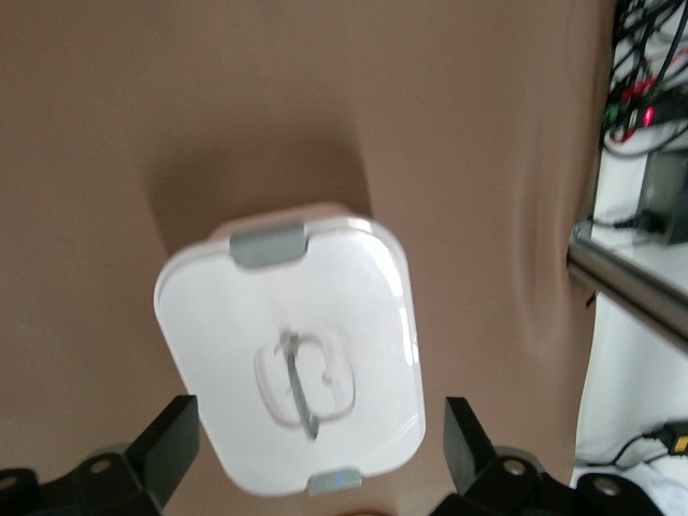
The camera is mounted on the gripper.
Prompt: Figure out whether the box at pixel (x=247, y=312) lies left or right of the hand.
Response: left

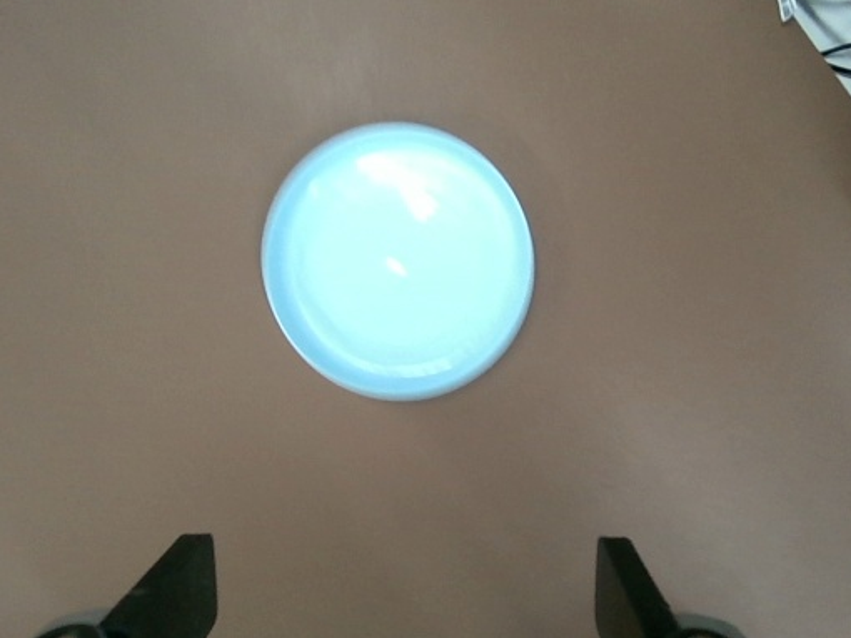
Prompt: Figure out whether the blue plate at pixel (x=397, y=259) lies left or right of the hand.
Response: left

